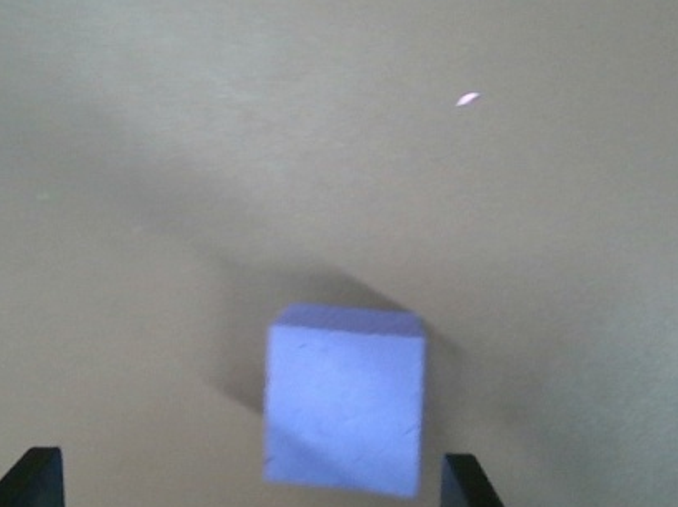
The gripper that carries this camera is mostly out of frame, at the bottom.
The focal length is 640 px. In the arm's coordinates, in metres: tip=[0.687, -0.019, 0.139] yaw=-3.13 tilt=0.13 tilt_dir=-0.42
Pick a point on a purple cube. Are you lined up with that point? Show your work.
Purple cube: pixel (347, 400)
Going straight down, the gripper lands at: (293, 396)
Error right in the image ≈ 0.021 m
Error up in the image ≈ -0.001 m
Image right, in the arm's axes = (cos(yaw), sin(yaw)) = (cos(-3.13), sin(-3.13)) = (-1.000, -0.012)
Image up, in the arm's axes = (-sin(yaw), cos(yaw)) = (0.012, -1.000)
Move = error right * image right + error up * image up = 0.021 * (-1.000, -0.012) + (-0.001) * (0.012, -1.000) = (-0.021, 0.001) m
Target = tip + move = (0.687, -0.019) + (-0.021, 0.001) = (0.666, -0.018) m
Length of the move = sqrt((-0.021)^2 + 0.001^2) = 0.021 m
Lined up (within 0.02 m)? 0.021 >= 0.02, so no
